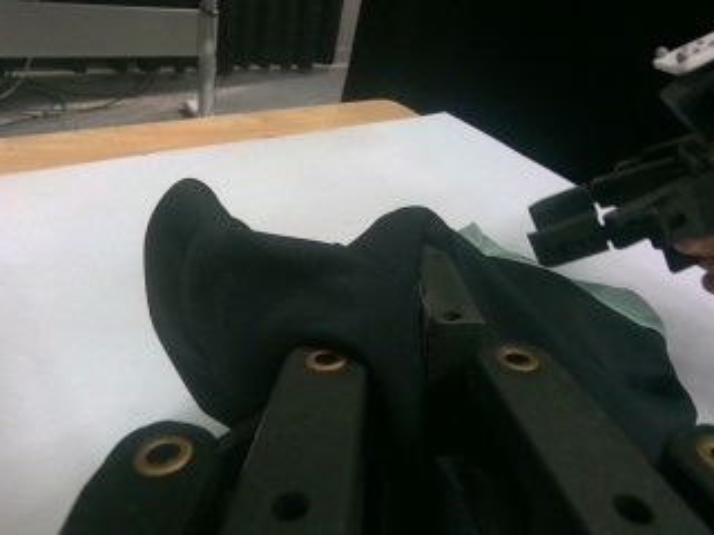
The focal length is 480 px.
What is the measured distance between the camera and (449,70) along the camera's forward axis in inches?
57.32

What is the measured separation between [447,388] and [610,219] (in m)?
0.239

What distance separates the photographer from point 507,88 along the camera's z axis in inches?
49.65

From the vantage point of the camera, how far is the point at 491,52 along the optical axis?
1305 millimetres

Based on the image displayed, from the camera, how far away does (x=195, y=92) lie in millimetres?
1982

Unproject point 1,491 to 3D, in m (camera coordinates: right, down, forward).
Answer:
(-0.136, 0.086, 0.180)

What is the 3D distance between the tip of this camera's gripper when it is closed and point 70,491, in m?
0.163

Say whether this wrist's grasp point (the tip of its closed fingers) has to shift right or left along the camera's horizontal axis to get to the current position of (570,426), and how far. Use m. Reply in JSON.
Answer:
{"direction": "right", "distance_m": 0.018}

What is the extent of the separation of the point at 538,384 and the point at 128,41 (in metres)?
1.817

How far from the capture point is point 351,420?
0.061 metres

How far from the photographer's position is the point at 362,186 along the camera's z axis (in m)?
0.435

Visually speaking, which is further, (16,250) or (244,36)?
(244,36)

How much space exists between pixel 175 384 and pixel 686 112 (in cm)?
28.9

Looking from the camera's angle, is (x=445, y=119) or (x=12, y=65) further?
(x=12, y=65)

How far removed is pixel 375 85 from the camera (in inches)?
59.53

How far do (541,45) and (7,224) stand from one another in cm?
120.7

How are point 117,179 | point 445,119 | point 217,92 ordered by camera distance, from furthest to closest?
point 217,92, point 445,119, point 117,179

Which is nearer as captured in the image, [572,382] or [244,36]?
[572,382]

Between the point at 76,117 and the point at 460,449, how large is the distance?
1898mm

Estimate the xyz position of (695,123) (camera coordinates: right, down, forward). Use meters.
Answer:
(0.171, -0.073, 0.247)

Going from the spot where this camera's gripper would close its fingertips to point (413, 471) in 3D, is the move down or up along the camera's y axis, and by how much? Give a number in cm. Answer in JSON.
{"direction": "down", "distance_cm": 2.5}

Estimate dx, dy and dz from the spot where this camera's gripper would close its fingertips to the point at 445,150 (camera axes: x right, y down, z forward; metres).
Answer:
(0.090, -0.137, 0.429)

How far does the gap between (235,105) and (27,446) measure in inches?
78.03

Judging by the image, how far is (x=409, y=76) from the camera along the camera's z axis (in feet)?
4.848

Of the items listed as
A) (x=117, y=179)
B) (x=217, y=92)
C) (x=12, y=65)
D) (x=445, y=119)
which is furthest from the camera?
(x=217, y=92)

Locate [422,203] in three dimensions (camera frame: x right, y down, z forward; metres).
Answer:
(0.058, -0.057, 0.434)

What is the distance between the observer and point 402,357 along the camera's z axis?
0.078 metres
